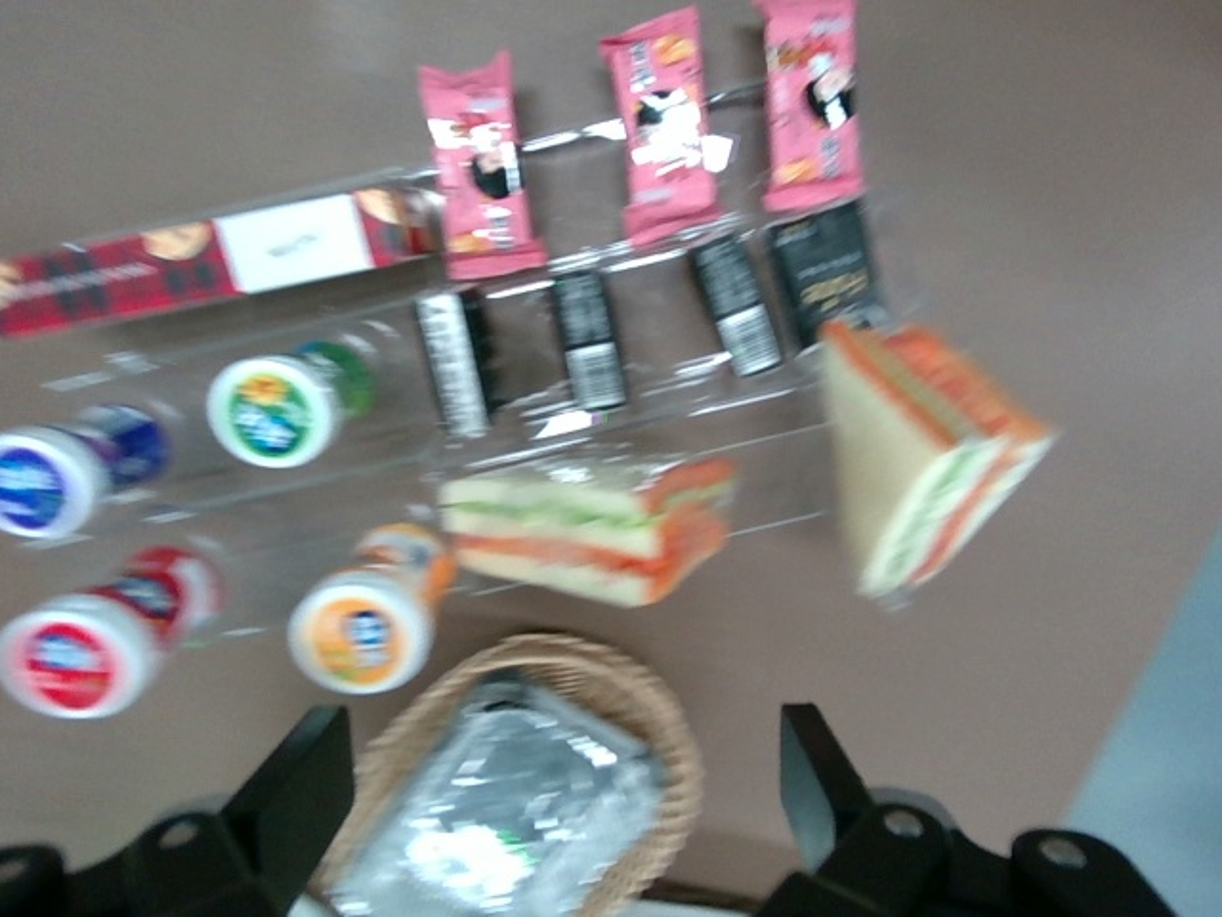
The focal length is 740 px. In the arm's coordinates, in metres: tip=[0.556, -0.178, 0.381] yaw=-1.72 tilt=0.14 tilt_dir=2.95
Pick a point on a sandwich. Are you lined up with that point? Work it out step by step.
Sandwich: pixel (613, 530)
Going straight down, the gripper lands at: (598, 491)
Gap right in the picture ≈ 0.006 m
Gap up in the picture ≈ -0.013 m
Picture right, in the arm's axes = (cos(yaw), sin(yaw)) = (cos(-1.72), sin(-1.72)) = (-0.149, -0.989)
Picture up, in the arm's axes = (-sin(yaw), cos(yaw)) = (0.989, -0.149)
Move = gap right × picture right + gap up × picture up = 0.006 × (-0.149, -0.989) + (-0.013) × (0.989, -0.149) = (-0.014, -0.004) m
Target = tip + move = (0.556, -0.178) + (-0.014, -0.004) = (0.542, -0.182) m
Length of the move = √((-0.014)² + (-0.004)²) = 0.015 m
Lined up (within 0.02 m)? 0.015 < 0.02, so yes
